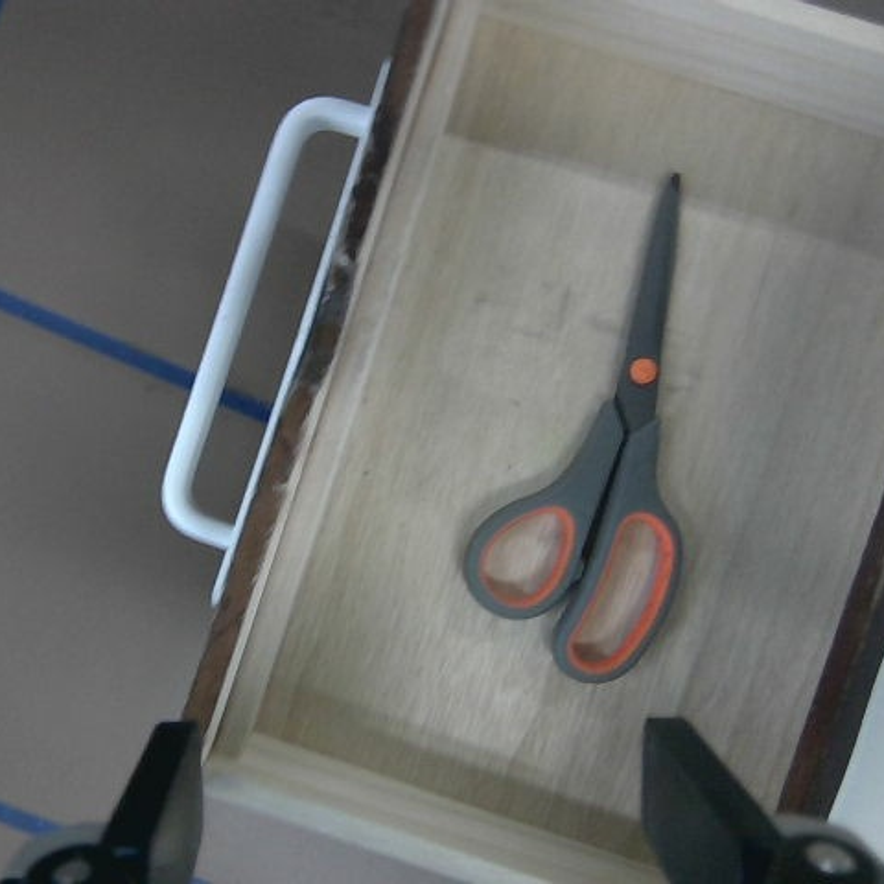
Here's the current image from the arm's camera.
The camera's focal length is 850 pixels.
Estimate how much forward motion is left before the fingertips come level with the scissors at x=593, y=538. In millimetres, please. 172
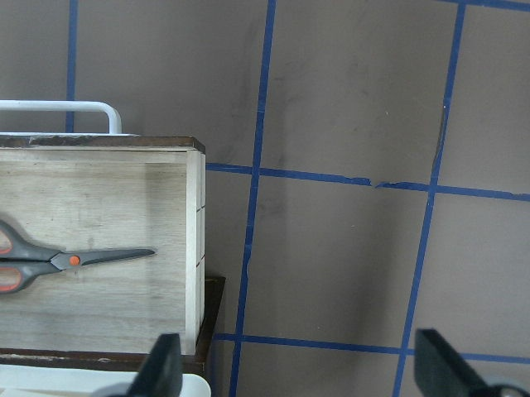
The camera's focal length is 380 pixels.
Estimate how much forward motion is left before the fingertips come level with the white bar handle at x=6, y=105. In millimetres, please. 211
